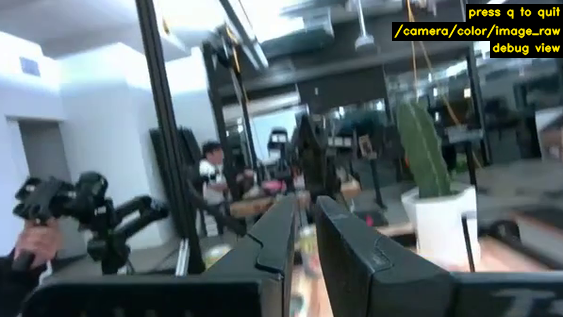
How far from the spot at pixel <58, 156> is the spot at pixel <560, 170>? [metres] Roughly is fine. 6.6
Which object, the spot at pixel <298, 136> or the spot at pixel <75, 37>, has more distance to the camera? spot at pixel <75, 37>
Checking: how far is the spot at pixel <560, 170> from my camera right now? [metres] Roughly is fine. 4.1
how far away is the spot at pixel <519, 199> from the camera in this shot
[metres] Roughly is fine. 3.7
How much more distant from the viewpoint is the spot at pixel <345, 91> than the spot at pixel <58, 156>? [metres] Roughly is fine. 0.9
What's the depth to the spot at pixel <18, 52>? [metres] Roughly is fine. 3.5
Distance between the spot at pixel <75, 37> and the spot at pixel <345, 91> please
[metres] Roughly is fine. 3.7
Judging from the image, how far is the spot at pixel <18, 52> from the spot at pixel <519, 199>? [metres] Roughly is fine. 6.2
